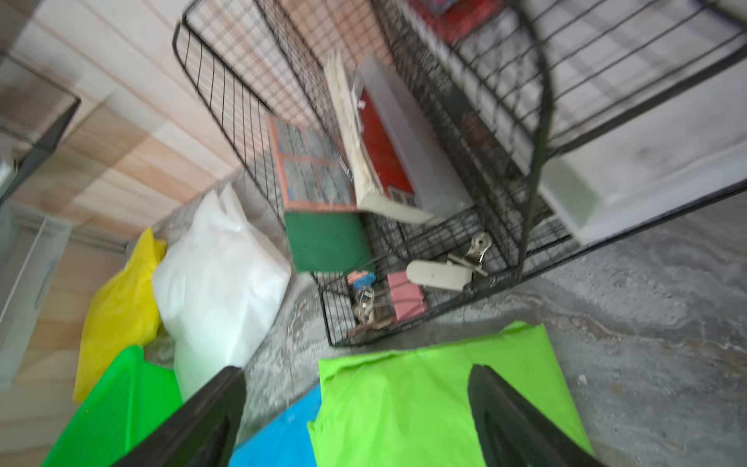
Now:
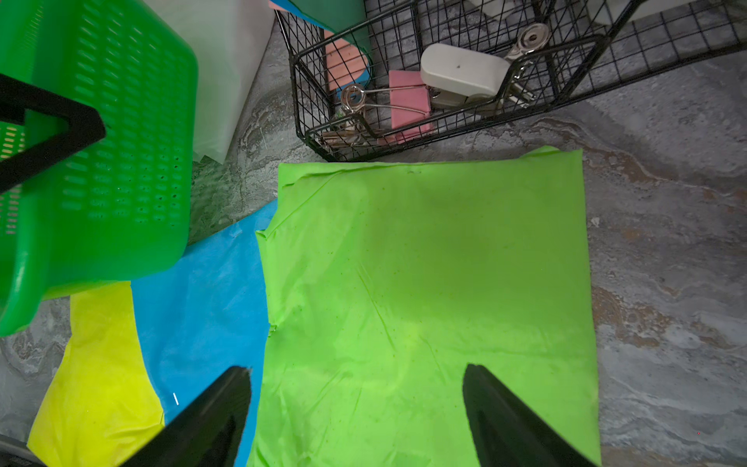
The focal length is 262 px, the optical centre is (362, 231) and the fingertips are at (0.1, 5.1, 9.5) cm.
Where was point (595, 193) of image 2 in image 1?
[573, 352]
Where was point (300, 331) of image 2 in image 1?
out of view
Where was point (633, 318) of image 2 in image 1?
out of view
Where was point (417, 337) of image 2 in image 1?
out of view
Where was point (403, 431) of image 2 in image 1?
out of view
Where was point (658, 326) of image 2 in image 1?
out of view
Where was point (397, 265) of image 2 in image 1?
[424, 450]
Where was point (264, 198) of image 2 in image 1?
[310, 378]
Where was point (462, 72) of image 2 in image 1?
[436, 279]
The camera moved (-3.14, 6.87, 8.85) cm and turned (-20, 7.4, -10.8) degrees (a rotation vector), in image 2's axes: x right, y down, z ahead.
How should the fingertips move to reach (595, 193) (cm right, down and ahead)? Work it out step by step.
Same point in image 1: (573, 352)
Lens distortion: small
With the camera's turn undone = (573, 352) rotated by (20, -7.4, 10.8) degrees = (491, 275)
Shift in x = 491 - 595 = -104 px
Pixels from centre = 491 - 362 = 129 px
Depth = (focal length * move right - pixels from centre * move ahead) / shift = (262 * (-3.14) - 129 * 8.85) / (-104) = (-822.68 - 1141.65) / (-104) = -1964.33 / (-104) = 18.9 cm
Right of the camera ≈ 16.9 cm
Down from the camera ≈ -2.6 cm
From the fingertips = (right, down, depth) - fingertips = (16.9, -2.6, 18.9) - (0.1, 5.1, 9.5) = (16.8, -7.7, 9.4) cm
Between the fingers? no
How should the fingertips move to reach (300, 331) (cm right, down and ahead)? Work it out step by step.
Same point in image 1: out of view, so can't triangulate
Depth by eye ≈ 19.8 cm
Right of the camera ≈ -4.7 cm
Down from the camera ≈ 7.1 cm
From the fingertips = (right, down, depth) - fingertips = (-4.7, 7.1, 19.8) - (0.1, 5.1, 9.5) = (-4.8, 2.0, 10.3) cm
Between the fingers? no
